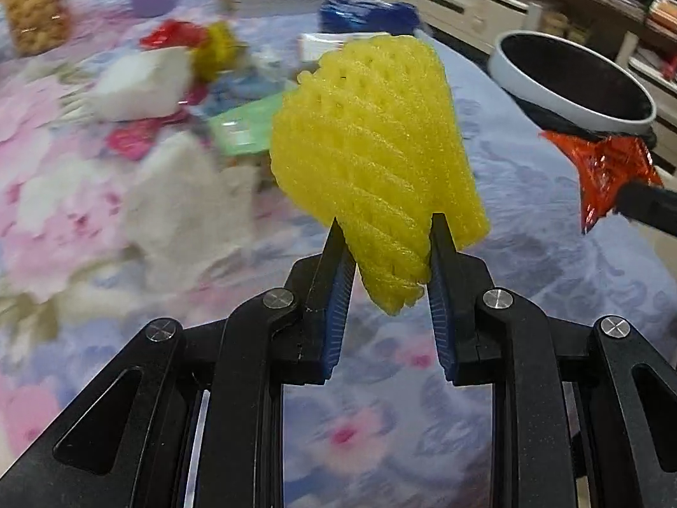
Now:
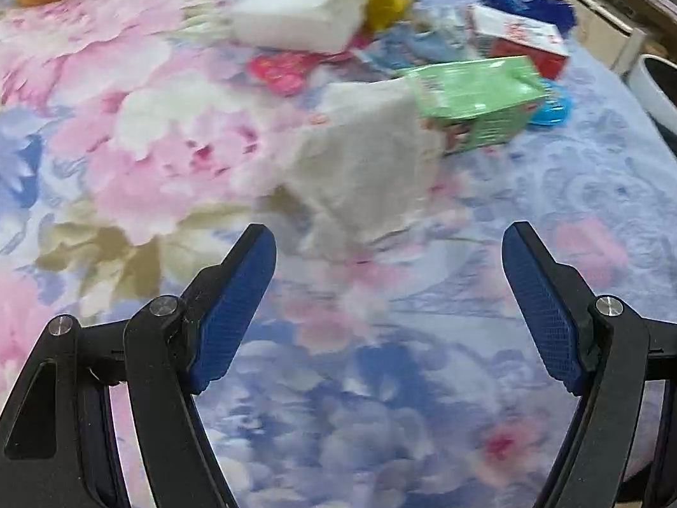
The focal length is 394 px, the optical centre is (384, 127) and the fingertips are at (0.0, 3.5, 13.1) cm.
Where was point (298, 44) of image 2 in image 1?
[139, 114]
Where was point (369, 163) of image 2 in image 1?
[174, 207]
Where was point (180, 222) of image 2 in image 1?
[69, 279]
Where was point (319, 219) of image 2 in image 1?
[153, 260]
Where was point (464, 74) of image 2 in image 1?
[267, 109]
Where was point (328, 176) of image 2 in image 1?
[150, 223]
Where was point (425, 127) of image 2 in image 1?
[230, 165]
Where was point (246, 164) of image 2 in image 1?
[112, 224]
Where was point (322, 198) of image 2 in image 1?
[150, 242]
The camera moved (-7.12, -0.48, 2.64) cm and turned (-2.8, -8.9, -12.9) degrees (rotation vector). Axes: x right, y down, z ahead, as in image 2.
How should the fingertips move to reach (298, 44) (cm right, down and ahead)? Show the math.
Same point in image 1: (139, 114)
Lens distortion: too large to triangulate
Depth by eye ≈ 23.4 cm
Right of the camera ≈ -5.3 cm
Down from the camera ≈ -5.0 cm
Offset = (right, down, depth) − fingertips = (-5.3, -5.0, 23.4) − (0.0, 3.5, 13.1) = (-5.3, -8.5, 10.3) cm
Would the fingertips close on that exact spot? no
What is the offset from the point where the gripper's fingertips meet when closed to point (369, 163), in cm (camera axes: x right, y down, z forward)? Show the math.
Same point in image 1: (174, 207)
Lens distortion: too large to triangulate
Depth by eye ≈ 15.0 cm
Right of the camera = (x − centre x) × depth / focal length = (369 − 384) × 15.0 / 394 = -0.6 cm
Down from the camera = (y − centre y) × depth / focal length = (163 − 127) × 15.0 / 394 = 1.4 cm
Offset = (right, down, depth) − fingertips = (-0.6, 1.4, 15.0) − (0.0, 3.5, 13.1) = (-0.6, -2.1, 1.9) cm
Would the fingertips close on that exact spot? no
